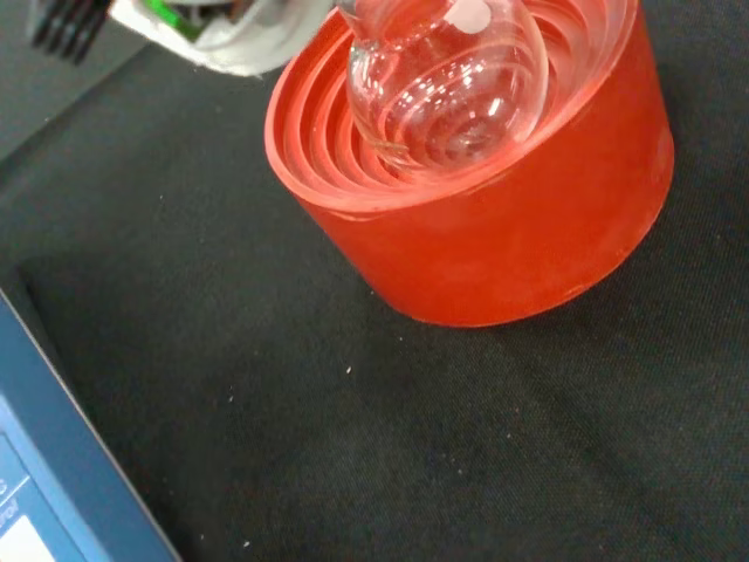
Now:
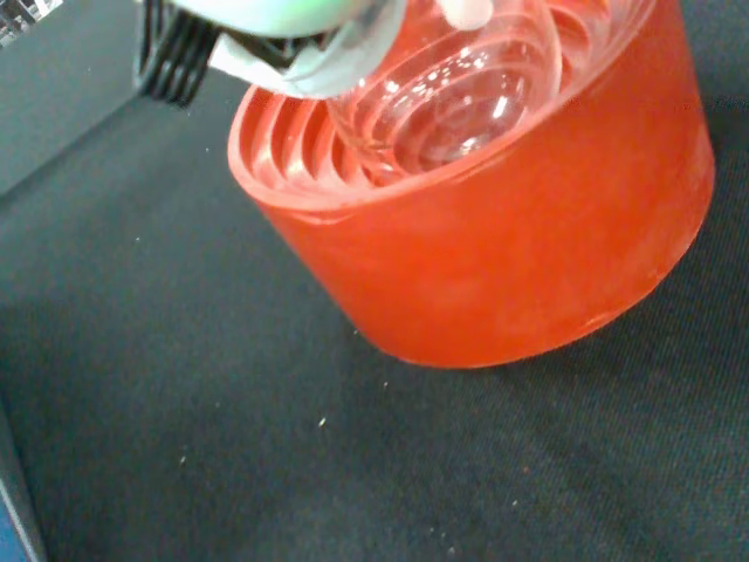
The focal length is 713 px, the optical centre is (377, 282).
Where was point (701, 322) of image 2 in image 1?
[657, 293]
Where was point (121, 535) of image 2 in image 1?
[184, 461]
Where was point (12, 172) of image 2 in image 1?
[21, 119]
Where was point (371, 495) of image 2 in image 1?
[393, 429]
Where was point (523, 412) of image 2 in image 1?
[514, 364]
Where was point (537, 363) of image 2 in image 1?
[526, 324]
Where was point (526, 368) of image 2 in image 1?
[516, 327]
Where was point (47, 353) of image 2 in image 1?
[90, 302]
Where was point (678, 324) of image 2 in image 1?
[638, 294]
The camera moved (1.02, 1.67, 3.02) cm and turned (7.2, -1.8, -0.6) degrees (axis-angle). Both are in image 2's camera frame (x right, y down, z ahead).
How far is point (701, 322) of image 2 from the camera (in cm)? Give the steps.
In image 1: (657, 293)
Lens distortion: small
Without the rotation = (657, 293) rotated by (-7.2, 1.8, 0.6) degrees = (686, 387)
Disparity in y = 387 - 322 = 65 px
Pixels from centre = 387 - 282 = 105 px
Depth = (focal length * move down - pixels from centre * move ahead) / disparity = (713 * 1.67 - 105 * 3.02) / 65 = (1190.71 - 317.1) / 65 = 873.61 / 65 = 13.4 cm
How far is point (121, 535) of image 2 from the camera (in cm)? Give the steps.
In image 1: (184, 461)
Lens distortion: small
Without the rotation = (184, 461) rotated by (-7.2, 1.8, 0.6) degrees = (198, 556)
Disparity in x = 198 - 121 = 77 px
Pixels from centre = 198 - 377 = -179 px
Depth = (focal length * move right - pixels from centre * move ahead) / disparity = (713 * 1.02 - (-179) * 3.02) / 77 = (727.26 - (-540.58)) / 77 = 1267.84 / 77 = 16.5 cm
